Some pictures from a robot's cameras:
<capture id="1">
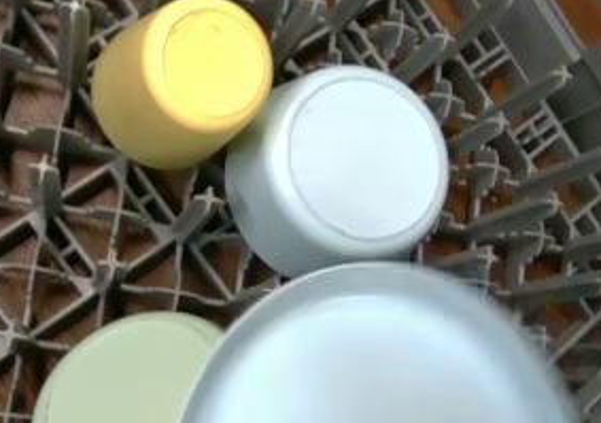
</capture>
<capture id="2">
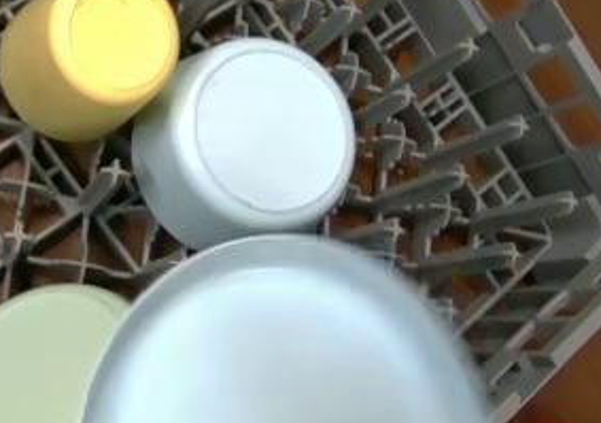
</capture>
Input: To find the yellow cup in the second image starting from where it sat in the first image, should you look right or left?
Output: Left
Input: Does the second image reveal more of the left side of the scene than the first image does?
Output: No
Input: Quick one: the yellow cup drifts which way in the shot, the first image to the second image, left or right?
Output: Left
